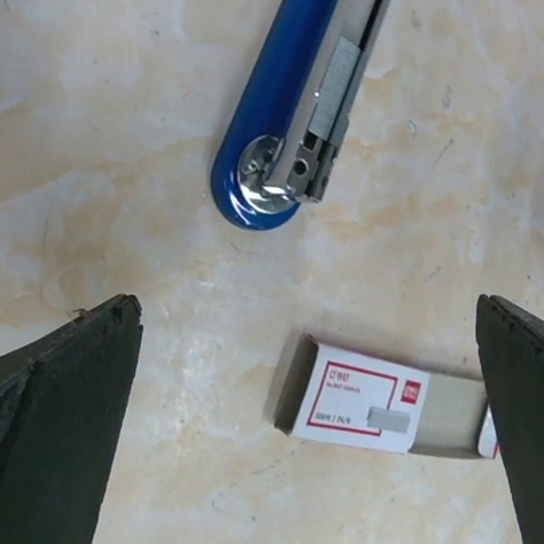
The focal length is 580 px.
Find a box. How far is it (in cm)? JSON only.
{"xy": [362, 402], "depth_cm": 24.2}
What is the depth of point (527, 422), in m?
0.11
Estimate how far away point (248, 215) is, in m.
0.21
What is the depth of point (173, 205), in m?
0.20
